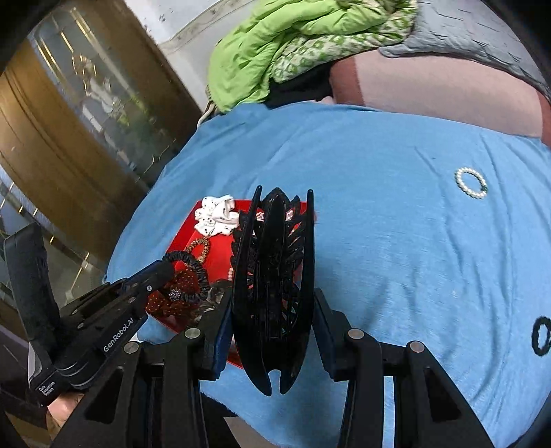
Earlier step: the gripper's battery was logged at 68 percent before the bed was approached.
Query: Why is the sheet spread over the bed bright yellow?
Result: The sheet is actually blue, not yellow.
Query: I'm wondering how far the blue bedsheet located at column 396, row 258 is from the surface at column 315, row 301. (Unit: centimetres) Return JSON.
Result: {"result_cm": 18.8}
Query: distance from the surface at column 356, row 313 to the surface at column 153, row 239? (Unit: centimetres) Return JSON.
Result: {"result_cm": 45.6}
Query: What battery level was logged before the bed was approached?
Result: 68 percent
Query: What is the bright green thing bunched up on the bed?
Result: It looks like a crumpled piece of green fabric, perhaps a blanket or a garment.
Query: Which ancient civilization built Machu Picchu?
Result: The Inca
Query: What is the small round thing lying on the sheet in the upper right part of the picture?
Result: A whitish beaded ring, like a bracelet
